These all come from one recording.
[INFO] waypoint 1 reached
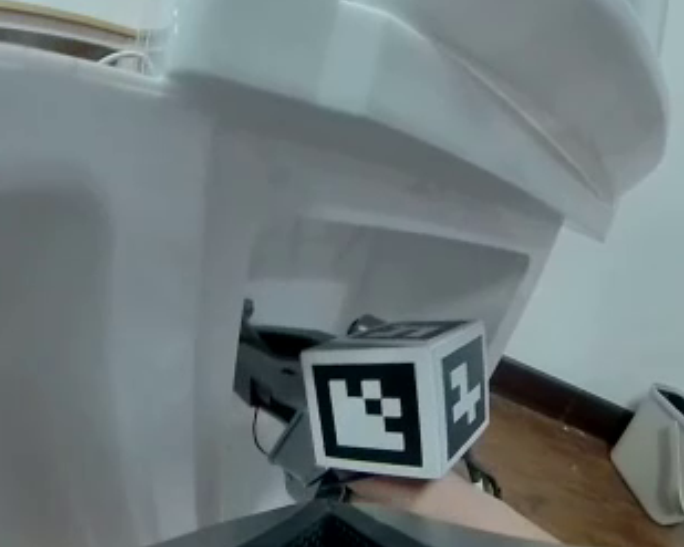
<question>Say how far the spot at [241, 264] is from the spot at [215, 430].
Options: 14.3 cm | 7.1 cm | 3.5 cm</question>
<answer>7.1 cm</answer>
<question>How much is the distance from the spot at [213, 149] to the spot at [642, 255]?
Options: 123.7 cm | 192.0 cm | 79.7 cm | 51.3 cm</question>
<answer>79.7 cm</answer>
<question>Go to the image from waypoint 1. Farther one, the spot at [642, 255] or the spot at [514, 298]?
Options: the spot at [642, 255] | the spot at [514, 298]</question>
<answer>the spot at [642, 255]</answer>
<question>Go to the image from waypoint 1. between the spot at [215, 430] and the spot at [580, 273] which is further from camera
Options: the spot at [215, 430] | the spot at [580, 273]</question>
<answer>the spot at [580, 273]</answer>
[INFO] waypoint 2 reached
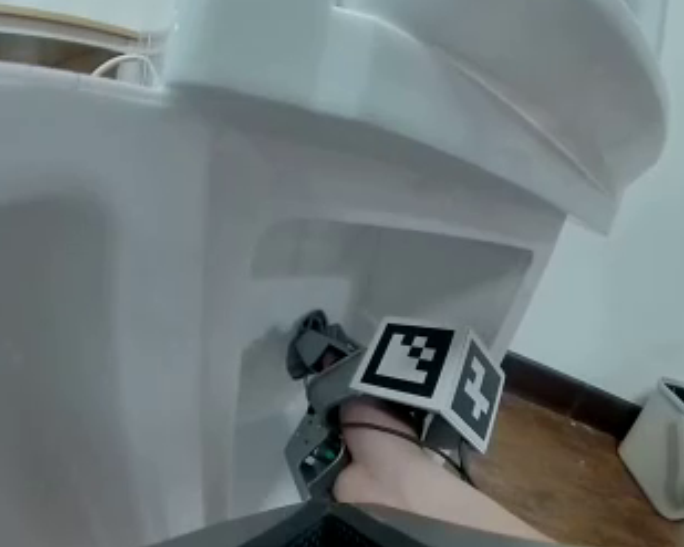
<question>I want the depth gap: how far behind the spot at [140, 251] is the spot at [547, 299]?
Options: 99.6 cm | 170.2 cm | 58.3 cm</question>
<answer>58.3 cm</answer>
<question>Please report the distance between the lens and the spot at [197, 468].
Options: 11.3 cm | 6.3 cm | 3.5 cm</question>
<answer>11.3 cm</answer>
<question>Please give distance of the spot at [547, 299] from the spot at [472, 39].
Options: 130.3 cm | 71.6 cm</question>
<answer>71.6 cm</answer>
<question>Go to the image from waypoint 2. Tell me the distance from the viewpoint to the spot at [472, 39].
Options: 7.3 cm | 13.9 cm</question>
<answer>7.3 cm</answer>
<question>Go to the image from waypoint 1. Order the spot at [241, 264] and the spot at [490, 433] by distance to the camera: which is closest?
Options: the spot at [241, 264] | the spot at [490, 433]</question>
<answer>the spot at [241, 264]</answer>
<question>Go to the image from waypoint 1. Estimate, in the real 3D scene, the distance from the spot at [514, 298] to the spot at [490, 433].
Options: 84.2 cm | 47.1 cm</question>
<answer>47.1 cm</answer>
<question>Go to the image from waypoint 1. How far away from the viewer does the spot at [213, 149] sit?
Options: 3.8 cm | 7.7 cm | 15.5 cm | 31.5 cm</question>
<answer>7.7 cm</answer>
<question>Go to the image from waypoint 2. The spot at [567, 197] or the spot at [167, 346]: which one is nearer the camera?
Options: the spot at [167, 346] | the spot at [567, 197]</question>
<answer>the spot at [167, 346]</answer>
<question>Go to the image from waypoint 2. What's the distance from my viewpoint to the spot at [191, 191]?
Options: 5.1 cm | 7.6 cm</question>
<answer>7.6 cm</answer>
